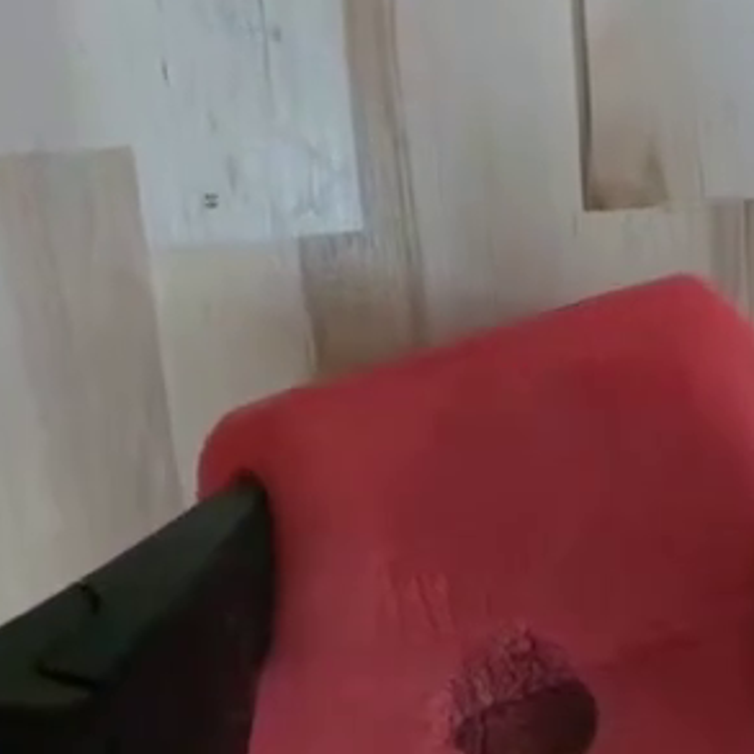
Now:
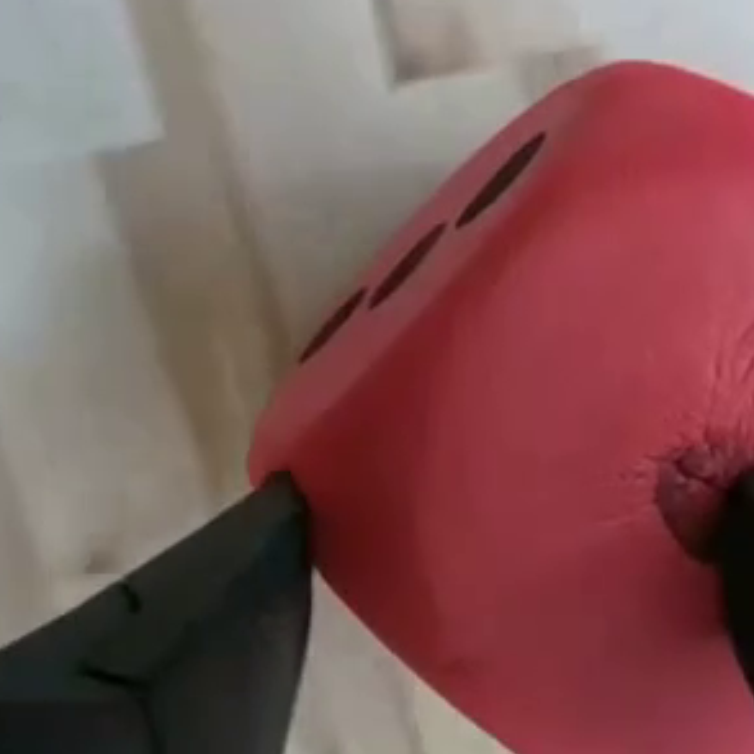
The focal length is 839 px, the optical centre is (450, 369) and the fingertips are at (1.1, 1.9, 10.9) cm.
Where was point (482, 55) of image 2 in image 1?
[672, 196]
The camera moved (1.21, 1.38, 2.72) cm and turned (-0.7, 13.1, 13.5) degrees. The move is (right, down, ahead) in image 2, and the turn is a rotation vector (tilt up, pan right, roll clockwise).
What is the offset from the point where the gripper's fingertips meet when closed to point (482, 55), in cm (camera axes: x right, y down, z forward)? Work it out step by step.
In image 1: (672, 196)
Lens distortion: small
Without the rotation = (672, 196) rotated by (0.7, -13.1, -13.5) degrees = (431, 167)
Shift in y = 167 - 55 = 112 px
Pixels from centre = 167 - 369 = -202 px
Depth = (focal length · move down - pixels from centre · move ahead) / shift = (839 · 1.38 - (-202) · 2.72) / 112 = (1157.82 - (-549.44)) / 112 = 1707.26 / 112 = 15.2 cm
Right of the camera = (x - centre x) · depth / focal length = (482 - 450) · 15.2 / 839 = 0.6 cm
Down from the camera = (y - centre y) · depth / focal length = (55 - 369) · 15.2 / 839 = -5.7 cm
Offset = (right, down, depth) - fingertips = (0.6, -5.7, 15.2) - (1.1, 1.9, 10.9) = (-0.5, -7.6, 4.3) cm
Between the fingers? no
